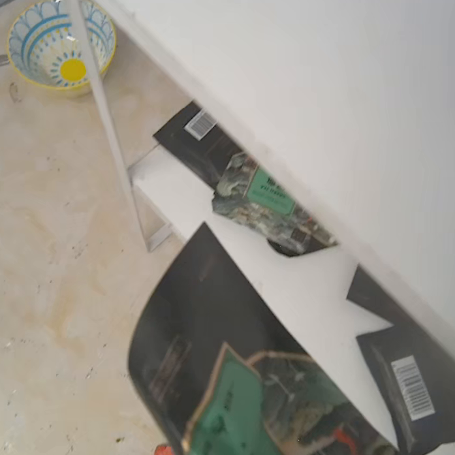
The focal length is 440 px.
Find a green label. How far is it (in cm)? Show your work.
Pixel: (262, 197)
Edge pixels: (251, 179), (287, 215)
Size in pixels = √((287 - 251)² + (215 - 179)²) = 51 px
Physical size ≈ 3.6 cm
Depth = focal length · physical size / size in pixels = 440 · 3.6 / 51 = 31.1 cm
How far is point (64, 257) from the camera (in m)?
0.47
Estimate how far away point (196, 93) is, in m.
0.15
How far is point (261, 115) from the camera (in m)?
0.15
